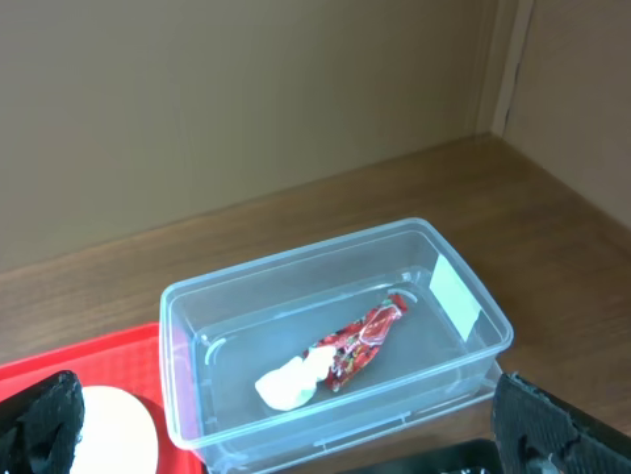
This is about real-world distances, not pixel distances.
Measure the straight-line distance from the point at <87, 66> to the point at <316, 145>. ~35.2 centimetres
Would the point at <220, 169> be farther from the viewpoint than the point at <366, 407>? yes
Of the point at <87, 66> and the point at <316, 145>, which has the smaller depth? the point at <87, 66>
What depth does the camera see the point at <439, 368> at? ~37.3 centimetres
